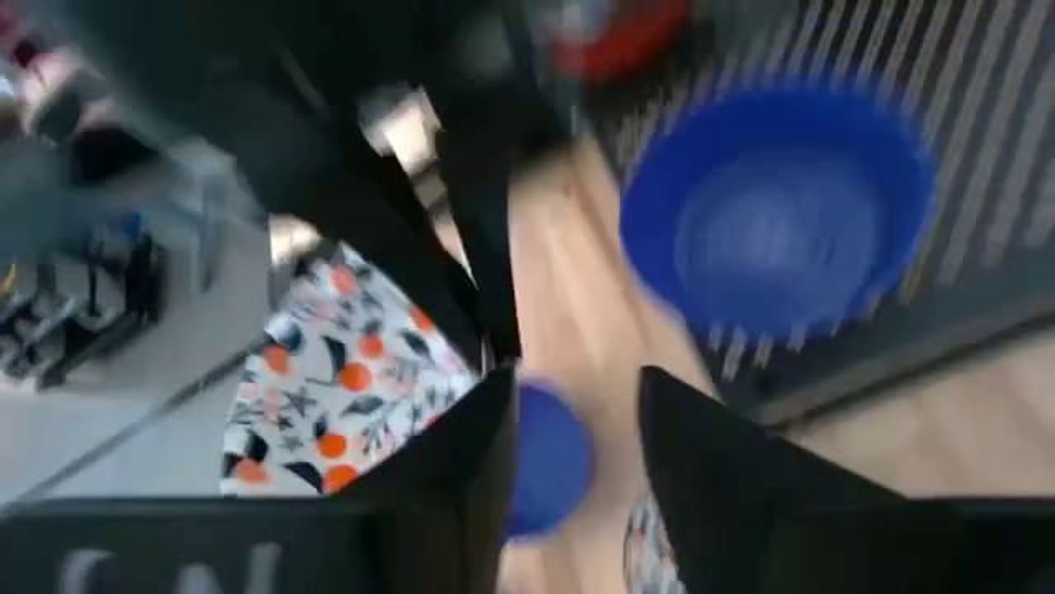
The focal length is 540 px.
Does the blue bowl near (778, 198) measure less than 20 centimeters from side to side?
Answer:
Yes.
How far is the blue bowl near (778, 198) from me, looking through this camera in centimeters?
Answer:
25.8
